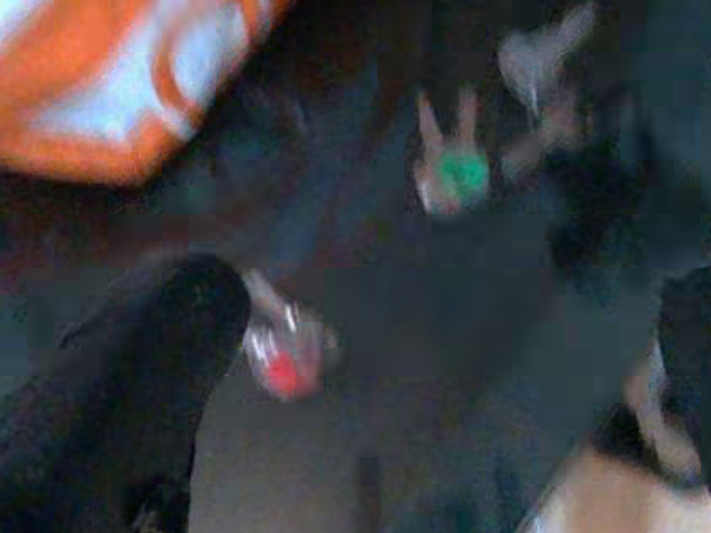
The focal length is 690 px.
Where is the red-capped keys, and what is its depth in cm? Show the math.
Position in the image: (280, 351)
Edge pixels: (251, 371), (298, 304)
Span in the image = √((298 − 251)² + (371 − 304)²) = 82 px
Real span ≈ 3.1 cm
Distance from the camera = focal length × real span ÷ span in the image = 690 × 3.1 ÷ 82 = 26.1 cm
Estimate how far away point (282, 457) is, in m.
0.252
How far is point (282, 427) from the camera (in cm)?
25.6
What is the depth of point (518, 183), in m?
0.284
